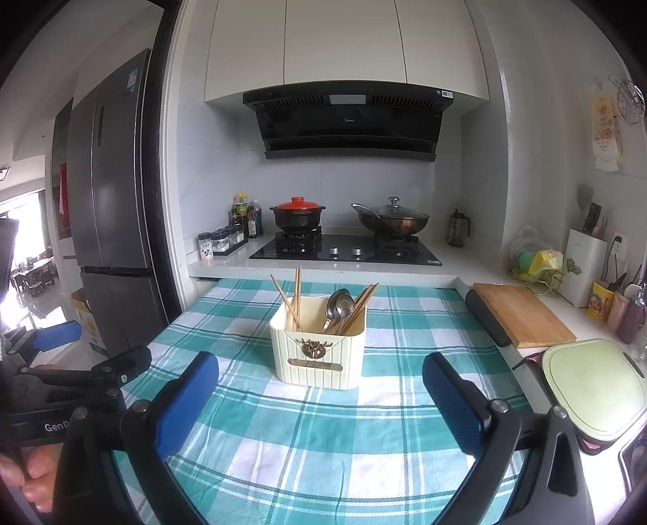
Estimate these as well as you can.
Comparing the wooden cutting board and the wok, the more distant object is the wok.
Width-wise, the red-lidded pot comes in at 20.6 centimetres.
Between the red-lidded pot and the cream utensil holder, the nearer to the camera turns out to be the cream utensil holder.
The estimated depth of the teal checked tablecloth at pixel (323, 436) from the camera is 33.3 centimetres.
